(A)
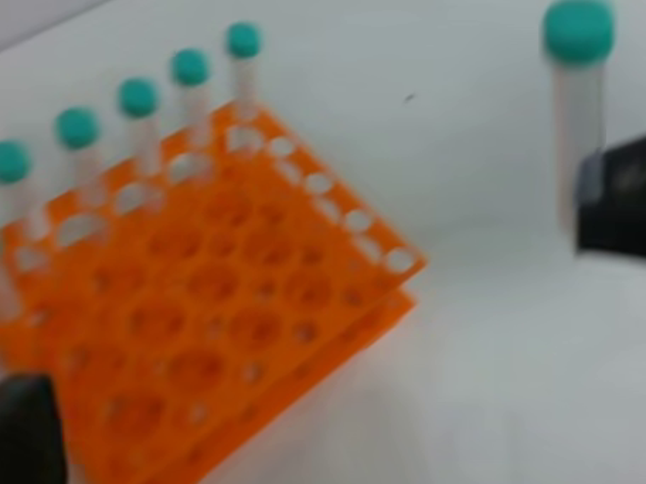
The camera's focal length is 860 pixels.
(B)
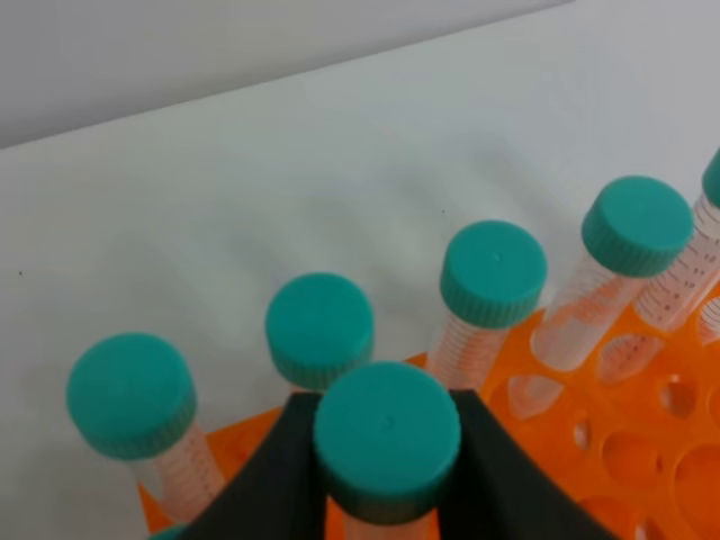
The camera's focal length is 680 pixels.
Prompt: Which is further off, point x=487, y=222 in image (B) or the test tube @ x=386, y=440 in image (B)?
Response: Point x=487, y=222 in image (B), it's more distant.

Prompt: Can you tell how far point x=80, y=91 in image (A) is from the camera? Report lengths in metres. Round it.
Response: I'd say 0.63 m.

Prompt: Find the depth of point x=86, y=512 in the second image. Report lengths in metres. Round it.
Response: Depth: 0.23 m.

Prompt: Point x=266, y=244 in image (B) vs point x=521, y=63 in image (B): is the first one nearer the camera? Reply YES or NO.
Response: YES

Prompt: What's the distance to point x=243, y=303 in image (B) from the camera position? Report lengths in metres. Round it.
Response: Its depth is about 0.28 m.

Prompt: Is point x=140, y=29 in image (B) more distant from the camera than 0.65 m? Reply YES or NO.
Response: NO

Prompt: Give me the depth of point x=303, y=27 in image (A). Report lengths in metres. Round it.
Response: Estimated at 0.66 m.

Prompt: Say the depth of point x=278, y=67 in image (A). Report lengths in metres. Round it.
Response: Roughly 0.64 m from the viewpoint.

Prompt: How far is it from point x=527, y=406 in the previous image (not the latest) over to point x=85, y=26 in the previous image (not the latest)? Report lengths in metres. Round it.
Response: That's roughly 0.44 m.

